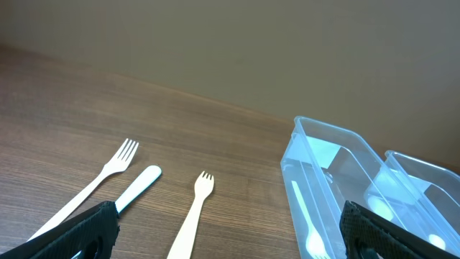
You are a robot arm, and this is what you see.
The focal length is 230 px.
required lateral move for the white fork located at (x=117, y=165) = left
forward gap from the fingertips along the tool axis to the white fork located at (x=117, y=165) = 203 mm
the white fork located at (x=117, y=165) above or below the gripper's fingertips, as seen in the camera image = above
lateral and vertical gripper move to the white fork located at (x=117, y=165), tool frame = 159 mm left, 117 mm down
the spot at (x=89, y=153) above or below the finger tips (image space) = above
